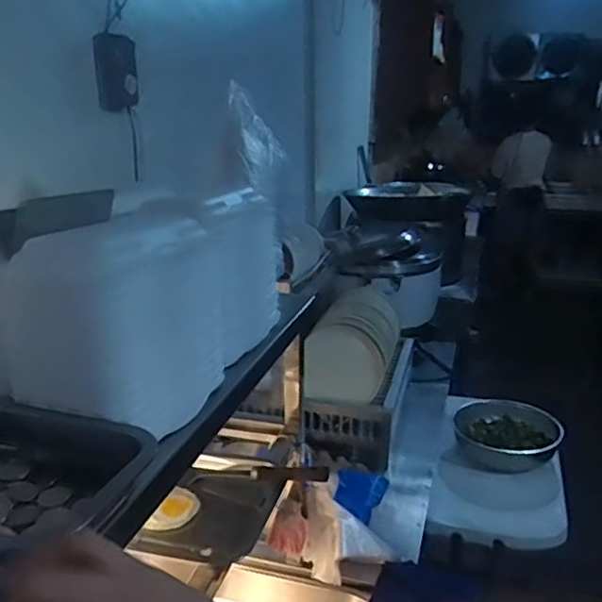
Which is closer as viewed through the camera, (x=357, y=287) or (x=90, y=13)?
(x=90, y=13)

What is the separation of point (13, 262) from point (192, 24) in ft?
3.855

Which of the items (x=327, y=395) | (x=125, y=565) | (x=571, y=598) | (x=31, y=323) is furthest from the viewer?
(x=571, y=598)

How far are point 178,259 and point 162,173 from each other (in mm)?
757

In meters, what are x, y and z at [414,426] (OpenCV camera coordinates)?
(0.321, 0.356, 1.718)

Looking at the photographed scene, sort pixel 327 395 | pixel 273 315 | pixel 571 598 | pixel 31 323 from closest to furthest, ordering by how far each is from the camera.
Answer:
pixel 31 323 < pixel 273 315 < pixel 327 395 < pixel 571 598

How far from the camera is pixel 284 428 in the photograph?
0.952 metres

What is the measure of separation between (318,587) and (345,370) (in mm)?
597

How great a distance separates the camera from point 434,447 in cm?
168.2

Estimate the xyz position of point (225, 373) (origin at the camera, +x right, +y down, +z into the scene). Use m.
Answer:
(-0.080, 0.076, 0.641)

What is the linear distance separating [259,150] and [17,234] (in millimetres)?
385

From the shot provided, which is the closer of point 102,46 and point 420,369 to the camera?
point 102,46

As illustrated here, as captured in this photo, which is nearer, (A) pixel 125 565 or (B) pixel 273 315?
(A) pixel 125 565

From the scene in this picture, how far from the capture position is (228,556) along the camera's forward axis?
67.2cm

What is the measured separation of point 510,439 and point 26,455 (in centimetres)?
136.1

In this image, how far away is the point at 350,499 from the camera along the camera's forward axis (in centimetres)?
118.9

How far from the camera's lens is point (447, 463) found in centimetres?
162.3

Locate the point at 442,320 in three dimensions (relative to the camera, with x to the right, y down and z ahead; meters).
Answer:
(0.544, 0.075, 2.346)

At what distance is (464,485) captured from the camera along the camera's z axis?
5.033ft

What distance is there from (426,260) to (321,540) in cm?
116.3

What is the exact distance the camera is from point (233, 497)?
2.681ft

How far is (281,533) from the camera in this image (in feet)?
3.110

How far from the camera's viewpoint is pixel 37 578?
0.835 feet
